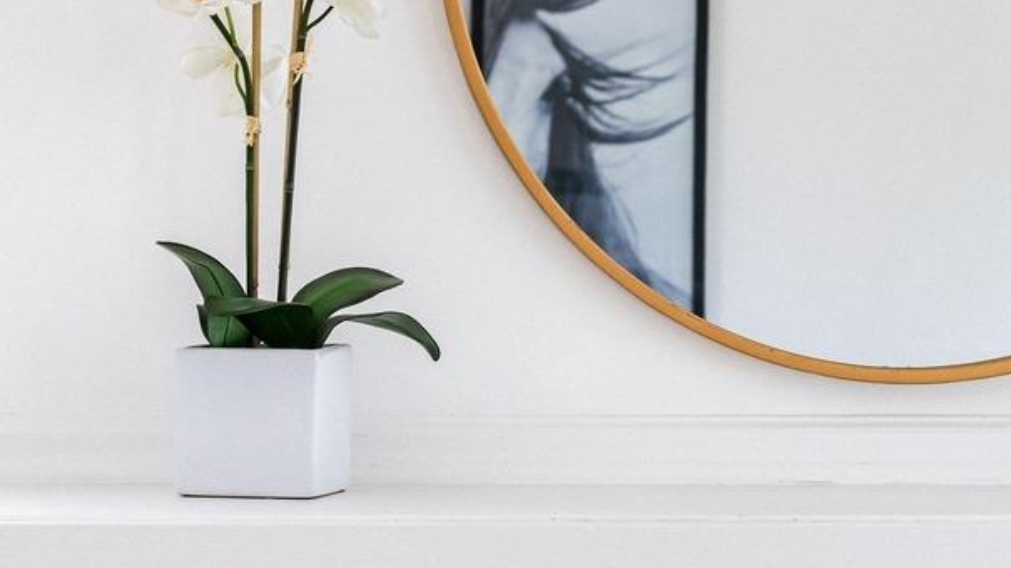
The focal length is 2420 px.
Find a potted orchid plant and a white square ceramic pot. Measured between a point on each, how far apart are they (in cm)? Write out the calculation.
Potted orchid plant: at (286, 334), depth ~ 194.4 cm
White square ceramic pot: at (263, 421), depth ~ 192.5 cm
Difference across the image ~ 7.2 cm
Depth difference = 194.4 - 192.5 = 1.9 cm
Total distance = sqrt(difference across the image**2 + depth difference**2) = sqrt(7.2**2 + 1.9**2) = 7.4 cm
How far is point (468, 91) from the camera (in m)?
2.069
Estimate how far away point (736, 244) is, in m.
2.050
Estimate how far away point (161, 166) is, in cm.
207.7
